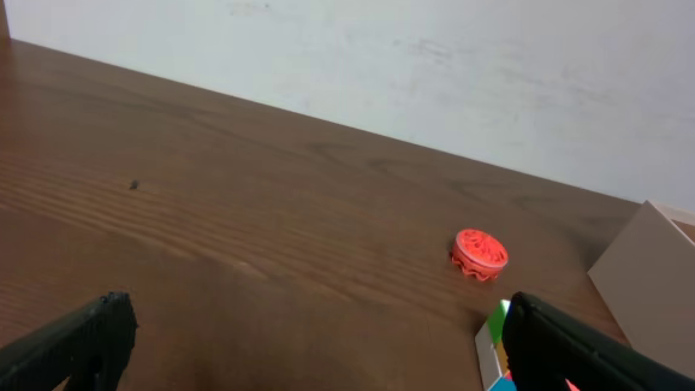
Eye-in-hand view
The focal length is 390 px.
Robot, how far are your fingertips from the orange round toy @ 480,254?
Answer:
It's 327 mm.
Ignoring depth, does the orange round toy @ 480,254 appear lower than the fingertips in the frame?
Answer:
No.
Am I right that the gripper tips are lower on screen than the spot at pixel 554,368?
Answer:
No.
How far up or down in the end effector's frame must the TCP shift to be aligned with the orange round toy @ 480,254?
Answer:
Go 162 mm down.
